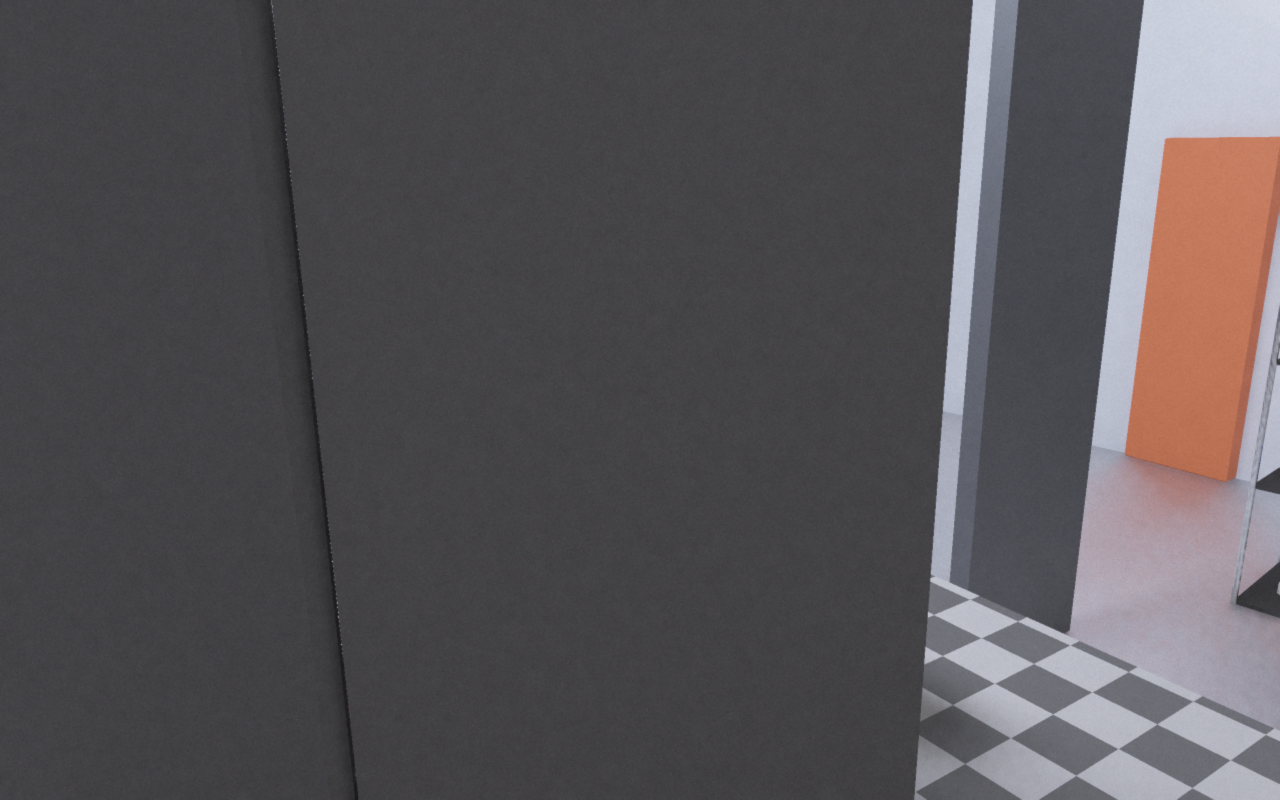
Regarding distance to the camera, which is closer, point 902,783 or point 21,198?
point 21,198

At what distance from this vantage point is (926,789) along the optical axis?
637mm

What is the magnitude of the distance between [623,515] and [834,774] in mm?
176

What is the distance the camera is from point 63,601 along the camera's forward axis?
37.2cm

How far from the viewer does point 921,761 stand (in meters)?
0.67

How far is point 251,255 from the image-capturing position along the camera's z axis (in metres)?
0.30

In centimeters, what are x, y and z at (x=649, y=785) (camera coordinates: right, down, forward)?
(0.4, 16.5, 40.6)

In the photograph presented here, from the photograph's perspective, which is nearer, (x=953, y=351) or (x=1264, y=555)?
(x=1264, y=555)

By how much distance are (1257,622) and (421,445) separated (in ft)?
7.70

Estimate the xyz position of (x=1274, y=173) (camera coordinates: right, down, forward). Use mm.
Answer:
(1813, -647, 2708)

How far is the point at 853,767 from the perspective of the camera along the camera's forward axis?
1.453 feet

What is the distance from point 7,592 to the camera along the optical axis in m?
0.38

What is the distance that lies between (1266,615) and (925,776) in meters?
1.94

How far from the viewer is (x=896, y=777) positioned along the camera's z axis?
454mm

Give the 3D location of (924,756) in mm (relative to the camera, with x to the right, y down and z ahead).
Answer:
(201, 252, 671)

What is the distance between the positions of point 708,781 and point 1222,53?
10.391 ft

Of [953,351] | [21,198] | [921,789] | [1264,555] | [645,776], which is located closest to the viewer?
[21,198]

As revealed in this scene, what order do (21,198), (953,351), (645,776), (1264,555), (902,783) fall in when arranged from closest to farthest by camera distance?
(21,198) < (645,776) < (902,783) < (1264,555) < (953,351)

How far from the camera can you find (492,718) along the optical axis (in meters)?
0.37

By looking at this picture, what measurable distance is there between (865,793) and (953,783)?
0.760ft

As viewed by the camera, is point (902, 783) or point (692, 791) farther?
point (902, 783)

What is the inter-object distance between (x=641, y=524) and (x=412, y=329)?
118 millimetres

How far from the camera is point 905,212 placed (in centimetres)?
37.9
